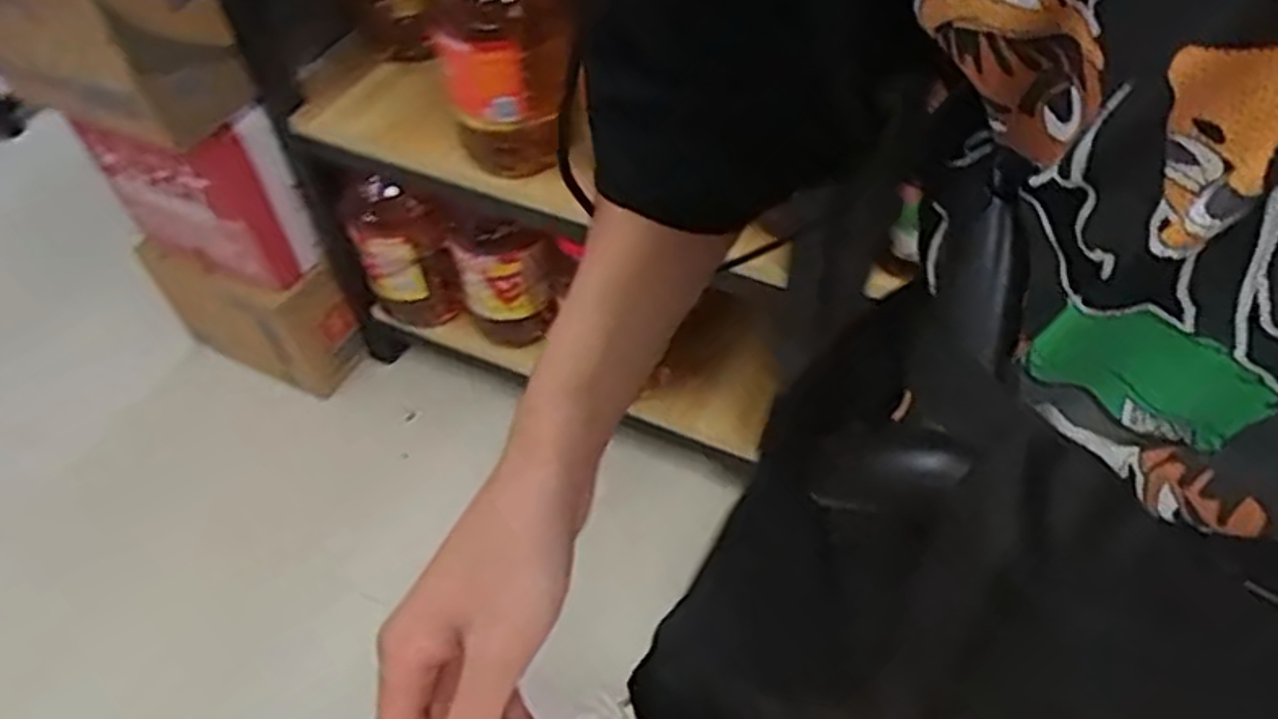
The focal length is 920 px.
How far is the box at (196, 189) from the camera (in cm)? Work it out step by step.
Edge pixels: (69, 122), (319, 267)
Actual size ≈ 41.2 cm
Size in the image = sqrt((319 - 69)^2 + (267 - 122)^2) = 289 px
Distance = focal length * actual size / size in the image = 920 * 41.2 / 289 = 131.2 cm
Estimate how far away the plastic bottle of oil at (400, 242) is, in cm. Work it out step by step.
Edge pixels: (375, 174), (427, 328)
Actual size ≈ 23.9 cm
Size in the image = sqrt((427 - 375)^2 + (328 - 174)^2) = 163 px
Distance = focal length * actual size / size in the image = 920 * 23.9 / 163 = 134.9 cm
